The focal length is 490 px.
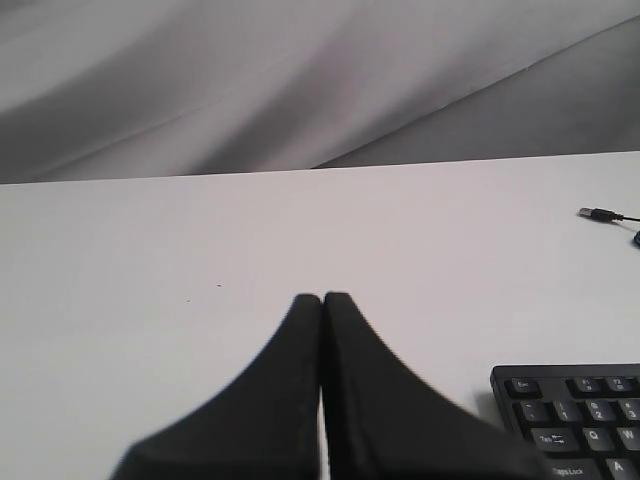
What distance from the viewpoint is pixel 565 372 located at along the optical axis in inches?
11.93

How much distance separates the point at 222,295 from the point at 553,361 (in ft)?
0.878

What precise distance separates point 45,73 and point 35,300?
0.474 metres

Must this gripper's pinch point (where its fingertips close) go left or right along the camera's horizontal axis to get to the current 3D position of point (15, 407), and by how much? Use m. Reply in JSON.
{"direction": "left", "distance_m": 0.213}

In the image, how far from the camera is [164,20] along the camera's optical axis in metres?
0.743

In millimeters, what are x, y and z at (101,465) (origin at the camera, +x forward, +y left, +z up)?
(307, 134, -153)

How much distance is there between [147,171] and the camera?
879 millimetres

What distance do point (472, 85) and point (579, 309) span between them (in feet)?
1.763

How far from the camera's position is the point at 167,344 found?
39.0cm

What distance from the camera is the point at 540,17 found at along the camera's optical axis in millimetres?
775

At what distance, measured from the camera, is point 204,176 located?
64.8 cm

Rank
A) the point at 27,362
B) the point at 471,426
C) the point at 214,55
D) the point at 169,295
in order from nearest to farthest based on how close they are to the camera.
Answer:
the point at 471,426
the point at 27,362
the point at 169,295
the point at 214,55

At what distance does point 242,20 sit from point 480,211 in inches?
18.44

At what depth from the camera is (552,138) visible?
2.853ft

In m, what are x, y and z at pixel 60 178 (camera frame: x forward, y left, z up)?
(0.881, 0.457, 0.070)

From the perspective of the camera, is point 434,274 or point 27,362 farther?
point 434,274

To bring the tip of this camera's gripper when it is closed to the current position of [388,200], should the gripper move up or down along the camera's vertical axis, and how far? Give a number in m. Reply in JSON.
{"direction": "up", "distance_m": 0.052}

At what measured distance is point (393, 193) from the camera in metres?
0.572

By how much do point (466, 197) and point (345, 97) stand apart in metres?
0.364

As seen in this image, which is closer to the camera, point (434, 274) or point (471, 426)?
point (471, 426)

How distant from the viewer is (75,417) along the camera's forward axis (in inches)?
13.27

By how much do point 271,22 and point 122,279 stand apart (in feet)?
1.550

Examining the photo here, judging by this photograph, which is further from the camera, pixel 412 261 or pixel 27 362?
pixel 412 261

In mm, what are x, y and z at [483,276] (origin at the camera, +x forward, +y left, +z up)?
(435, -146, -52)

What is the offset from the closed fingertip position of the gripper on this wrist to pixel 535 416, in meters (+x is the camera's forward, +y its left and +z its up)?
(0.161, -0.121, -0.080)

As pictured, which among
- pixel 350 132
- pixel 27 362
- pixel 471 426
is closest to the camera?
pixel 471 426

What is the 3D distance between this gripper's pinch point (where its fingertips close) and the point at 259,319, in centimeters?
29.8
